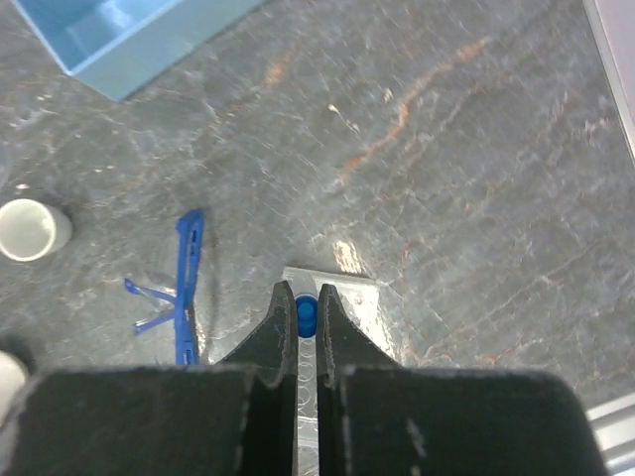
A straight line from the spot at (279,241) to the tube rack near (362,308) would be 9.1 cm long.
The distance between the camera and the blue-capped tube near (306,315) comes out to 11.2 cm.
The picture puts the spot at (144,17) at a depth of 31.5 cm.
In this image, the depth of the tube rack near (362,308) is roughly 33.2 cm.
